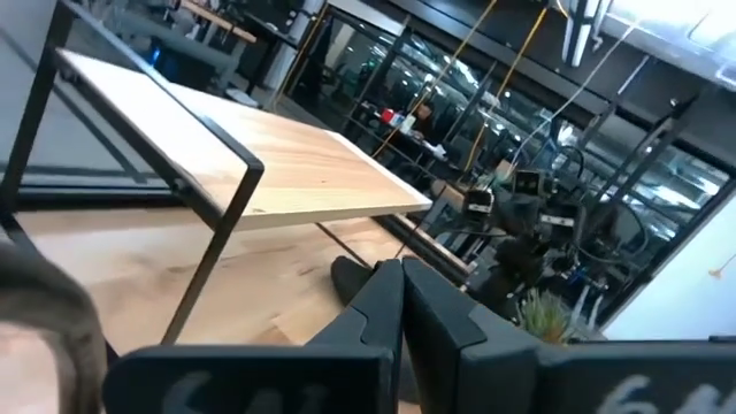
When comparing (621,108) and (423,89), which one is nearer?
(621,108)

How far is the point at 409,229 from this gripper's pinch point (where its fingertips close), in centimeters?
78.4

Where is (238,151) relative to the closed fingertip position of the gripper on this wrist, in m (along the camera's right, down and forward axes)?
(-0.079, -0.050, 0.085)

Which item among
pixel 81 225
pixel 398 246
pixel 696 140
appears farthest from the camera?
pixel 696 140

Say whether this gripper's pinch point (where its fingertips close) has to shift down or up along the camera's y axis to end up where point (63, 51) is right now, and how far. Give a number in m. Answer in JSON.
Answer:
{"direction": "up", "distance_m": 0.134}

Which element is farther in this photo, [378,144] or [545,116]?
[378,144]

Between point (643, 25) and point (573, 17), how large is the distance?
621mm

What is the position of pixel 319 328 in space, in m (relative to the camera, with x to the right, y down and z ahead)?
(-0.057, 0.131, 0.412)

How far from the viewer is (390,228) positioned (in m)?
0.855

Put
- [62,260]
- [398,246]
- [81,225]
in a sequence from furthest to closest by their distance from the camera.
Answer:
[398,246] → [81,225] → [62,260]

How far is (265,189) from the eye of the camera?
255 millimetres

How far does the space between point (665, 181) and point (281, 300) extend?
13.875 feet

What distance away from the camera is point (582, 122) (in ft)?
12.855

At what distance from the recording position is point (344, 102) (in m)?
4.729

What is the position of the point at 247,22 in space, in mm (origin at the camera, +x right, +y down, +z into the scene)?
(-1294, -1980, 3897)

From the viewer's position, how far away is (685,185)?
344.3 cm

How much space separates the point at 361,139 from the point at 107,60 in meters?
4.424

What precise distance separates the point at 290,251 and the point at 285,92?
485.4 cm

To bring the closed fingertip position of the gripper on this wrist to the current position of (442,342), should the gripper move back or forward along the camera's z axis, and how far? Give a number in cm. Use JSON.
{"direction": "back", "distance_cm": 4.1}

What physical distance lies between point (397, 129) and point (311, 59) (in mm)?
1570

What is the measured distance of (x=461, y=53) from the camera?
4.341m

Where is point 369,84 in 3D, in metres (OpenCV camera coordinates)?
(-0.012, -1.565, 4.629)

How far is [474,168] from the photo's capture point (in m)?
4.199

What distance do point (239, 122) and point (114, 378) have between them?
35.7 centimetres

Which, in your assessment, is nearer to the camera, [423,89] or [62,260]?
[62,260]

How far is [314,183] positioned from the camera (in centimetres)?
33.1

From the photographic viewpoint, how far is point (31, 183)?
0.326 metres
